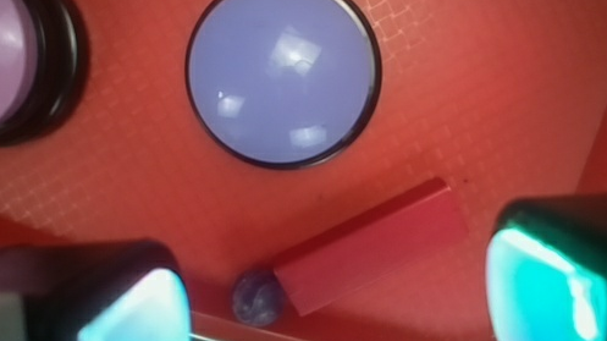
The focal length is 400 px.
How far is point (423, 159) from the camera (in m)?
0.192
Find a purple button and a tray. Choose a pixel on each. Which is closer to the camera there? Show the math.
Purple button: at (283, 55), depth ≈ 15.1 cm
Tray: at (528, 25), depth ≈ 18.8 cm
Depths: 15.1 < 18.8
Answer: purple button
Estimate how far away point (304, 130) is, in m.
0.155
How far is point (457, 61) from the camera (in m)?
0.188
